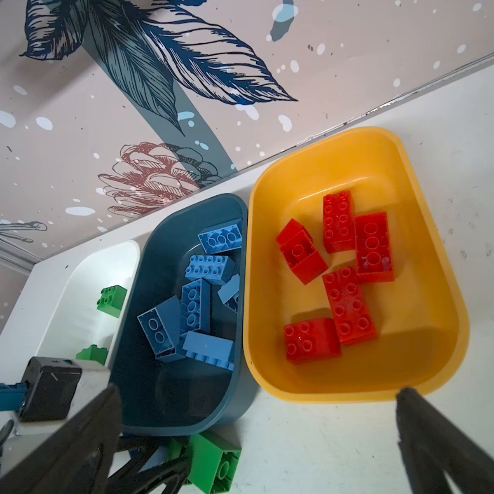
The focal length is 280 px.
Input: Is it accurate to tell a viewer of this photo that the green lego at 112,296 sits on the right side of the blue lego at 211,349?
Output: no
Input: Does a push to the left in the image carry the green lego at 112,296 toward or away from the blue lego at 211,349?
Output: away from
